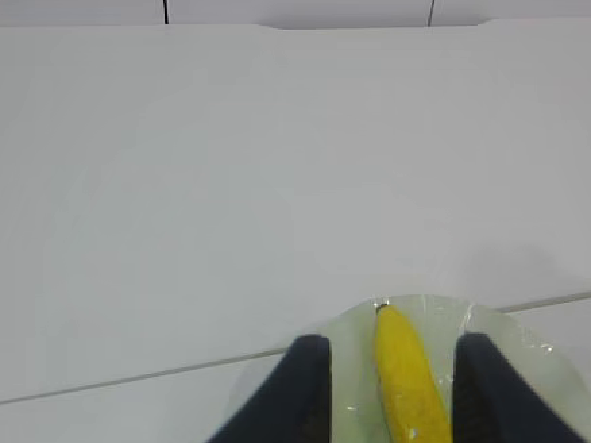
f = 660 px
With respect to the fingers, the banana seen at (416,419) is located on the right.
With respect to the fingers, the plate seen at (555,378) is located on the right.
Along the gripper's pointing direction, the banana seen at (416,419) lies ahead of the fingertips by 25.8 cm.
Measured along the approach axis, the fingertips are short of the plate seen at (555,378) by 29.5 cm.
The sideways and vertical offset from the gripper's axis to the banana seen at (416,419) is 1.8 cm to the right and 21.4 cm down.
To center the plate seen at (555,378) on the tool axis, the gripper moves 11.8 cm to the right and 20.8 cm down.
